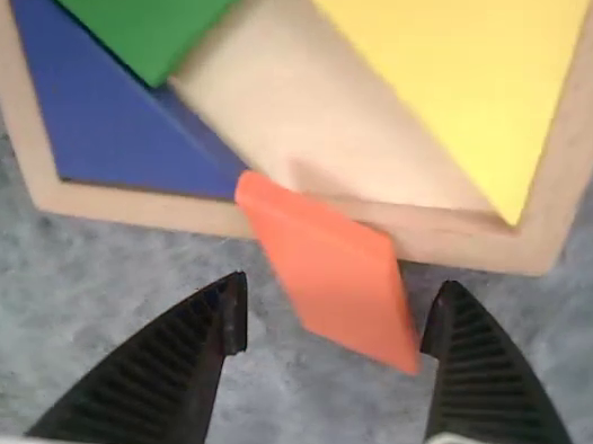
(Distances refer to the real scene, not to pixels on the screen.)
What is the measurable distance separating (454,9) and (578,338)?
88 millimetres

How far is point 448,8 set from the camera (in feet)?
0.269

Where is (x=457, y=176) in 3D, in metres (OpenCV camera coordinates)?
(0.033, -0.009, 0.106)

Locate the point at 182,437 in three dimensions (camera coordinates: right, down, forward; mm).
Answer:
(-20, 37, 88)

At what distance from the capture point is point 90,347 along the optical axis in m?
0.165

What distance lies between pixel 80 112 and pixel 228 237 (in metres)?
0.046

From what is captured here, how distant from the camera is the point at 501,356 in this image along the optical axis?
0.098m

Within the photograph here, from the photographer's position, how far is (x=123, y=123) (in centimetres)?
10.6

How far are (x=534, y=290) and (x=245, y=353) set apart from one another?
0.267 feet

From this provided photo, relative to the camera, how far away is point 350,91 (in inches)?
3.94

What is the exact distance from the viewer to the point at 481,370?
0.311ft

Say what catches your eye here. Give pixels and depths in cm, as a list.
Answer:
- dark blue triangle (103, 124): 10.7 cm
- orange parallelogram (333, 269): 10.9 cm
- yellow triangle (451, 40): 8.5 cm

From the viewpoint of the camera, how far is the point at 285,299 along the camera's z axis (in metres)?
0.139

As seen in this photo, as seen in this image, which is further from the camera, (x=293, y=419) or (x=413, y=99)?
(x=293, y=419)

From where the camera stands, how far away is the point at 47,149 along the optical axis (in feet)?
0.374

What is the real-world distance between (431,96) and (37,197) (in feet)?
0.310

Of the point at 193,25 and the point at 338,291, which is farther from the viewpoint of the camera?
the point at 338,291

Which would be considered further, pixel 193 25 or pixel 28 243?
pixel 28 243
